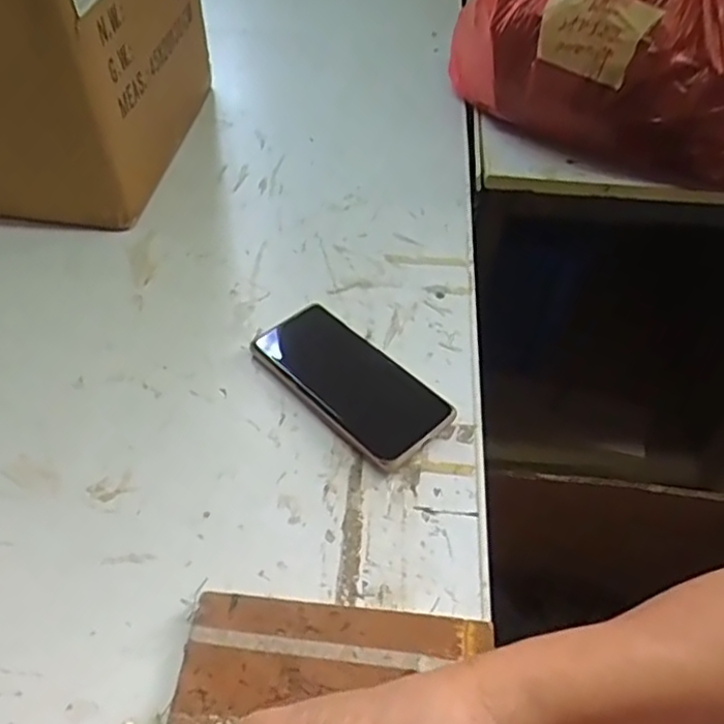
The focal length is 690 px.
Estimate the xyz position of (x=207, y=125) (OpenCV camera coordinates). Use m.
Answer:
(-0.171, -0.261, 0.768)

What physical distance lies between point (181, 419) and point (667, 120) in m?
0.505

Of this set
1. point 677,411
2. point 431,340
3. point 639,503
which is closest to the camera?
point 431,340

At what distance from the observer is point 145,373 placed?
549 mm

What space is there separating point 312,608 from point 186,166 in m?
0.485

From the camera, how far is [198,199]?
0.698m

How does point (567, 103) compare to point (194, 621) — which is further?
point (567, 103)

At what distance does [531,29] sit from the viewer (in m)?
0.658

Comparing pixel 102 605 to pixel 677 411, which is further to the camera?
pixel 677 411

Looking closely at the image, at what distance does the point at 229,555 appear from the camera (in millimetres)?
451

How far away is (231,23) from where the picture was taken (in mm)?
1158

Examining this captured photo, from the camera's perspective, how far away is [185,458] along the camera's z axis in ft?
1.640

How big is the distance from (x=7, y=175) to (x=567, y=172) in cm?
53.5

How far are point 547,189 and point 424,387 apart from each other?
313 mm

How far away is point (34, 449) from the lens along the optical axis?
0.501m

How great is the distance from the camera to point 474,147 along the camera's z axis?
0.782 meters

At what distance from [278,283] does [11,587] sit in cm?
31.5

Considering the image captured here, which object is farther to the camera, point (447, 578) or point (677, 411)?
point (677, 411)

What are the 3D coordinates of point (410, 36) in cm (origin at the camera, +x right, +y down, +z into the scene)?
(7.0, -47.5, 101.4)

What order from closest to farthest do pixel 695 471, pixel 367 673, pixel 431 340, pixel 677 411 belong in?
1. pixel 367 673
2. pixel 431 340
3. pixel 677 411
4. pixel 695 471

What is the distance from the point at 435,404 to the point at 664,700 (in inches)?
11.33

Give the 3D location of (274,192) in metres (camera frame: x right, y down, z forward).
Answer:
(-0.089, -0.171, 0.704)

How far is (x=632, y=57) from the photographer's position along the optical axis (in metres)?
0.616
